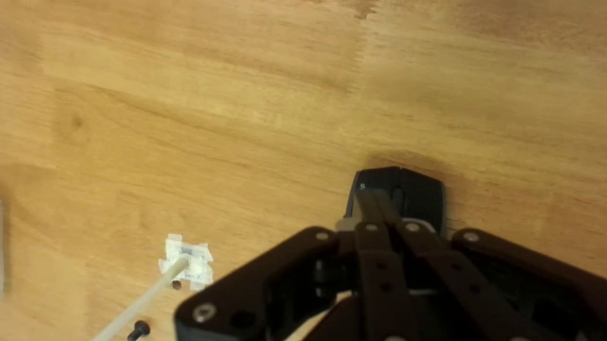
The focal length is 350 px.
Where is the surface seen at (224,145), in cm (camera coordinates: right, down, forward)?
(-5.8, -1.8, 25.9)

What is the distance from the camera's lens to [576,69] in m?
0.195

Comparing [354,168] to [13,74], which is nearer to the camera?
[354,168]

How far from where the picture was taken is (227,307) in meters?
0.087

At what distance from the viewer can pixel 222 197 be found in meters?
0.268

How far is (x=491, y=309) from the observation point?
0.078 metres

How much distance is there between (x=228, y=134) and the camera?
256 mm

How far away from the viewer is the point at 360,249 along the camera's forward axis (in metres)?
0.110

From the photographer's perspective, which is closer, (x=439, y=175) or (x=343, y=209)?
(x=439, y=175)

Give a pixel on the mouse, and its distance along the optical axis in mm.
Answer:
(425,200), 207 mm

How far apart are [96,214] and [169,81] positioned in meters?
0.136

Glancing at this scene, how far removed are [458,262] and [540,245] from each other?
0.157 metres

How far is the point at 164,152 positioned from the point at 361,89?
156 millimetres

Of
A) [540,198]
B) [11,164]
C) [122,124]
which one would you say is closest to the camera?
[540,198]

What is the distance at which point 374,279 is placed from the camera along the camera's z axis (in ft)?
0.299

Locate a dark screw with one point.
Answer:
(138,330)

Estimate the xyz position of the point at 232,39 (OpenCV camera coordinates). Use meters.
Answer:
(-0.049, -0.090, 0.241)

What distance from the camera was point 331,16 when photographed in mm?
223

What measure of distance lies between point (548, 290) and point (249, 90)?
0.663 feet
